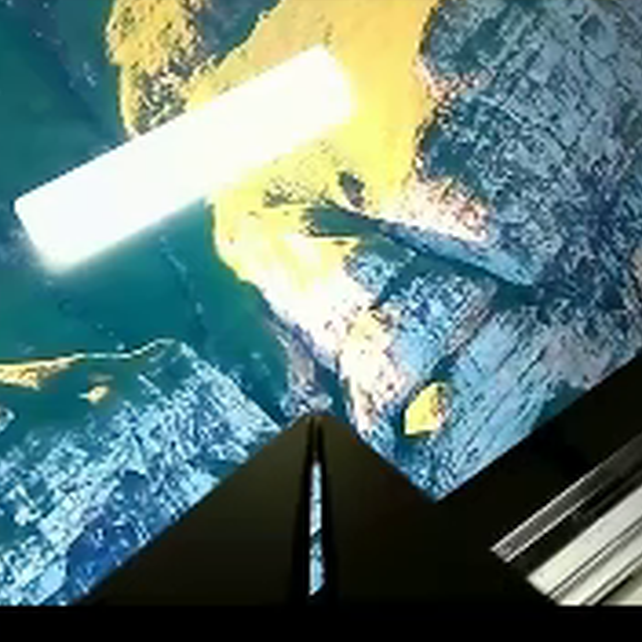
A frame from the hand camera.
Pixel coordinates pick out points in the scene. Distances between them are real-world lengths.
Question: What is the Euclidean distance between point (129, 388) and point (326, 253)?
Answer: ~14.1 cm

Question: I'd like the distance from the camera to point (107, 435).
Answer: ~48.3 cm

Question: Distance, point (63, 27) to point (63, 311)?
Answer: ~17.4 cm

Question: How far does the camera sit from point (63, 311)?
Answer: ~49.2 cm

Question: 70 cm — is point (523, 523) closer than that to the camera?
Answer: yes

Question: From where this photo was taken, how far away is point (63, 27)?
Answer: ~52.0 cm

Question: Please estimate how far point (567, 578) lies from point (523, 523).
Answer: ~3.9 cm

